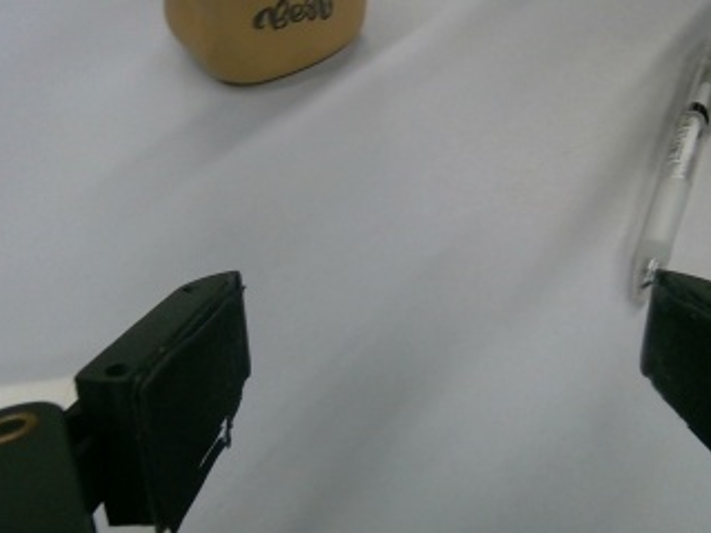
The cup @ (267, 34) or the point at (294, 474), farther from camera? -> cup @ (267, 34)
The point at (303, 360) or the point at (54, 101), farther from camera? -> point at (54, 101)
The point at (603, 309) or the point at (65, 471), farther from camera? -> point at (603, 309)
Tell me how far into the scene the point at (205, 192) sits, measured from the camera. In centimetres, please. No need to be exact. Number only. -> 19
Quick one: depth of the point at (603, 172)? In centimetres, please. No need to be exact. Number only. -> 19
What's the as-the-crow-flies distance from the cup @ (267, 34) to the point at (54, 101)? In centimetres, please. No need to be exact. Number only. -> 10
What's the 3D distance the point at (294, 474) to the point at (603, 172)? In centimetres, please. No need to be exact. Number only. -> 16
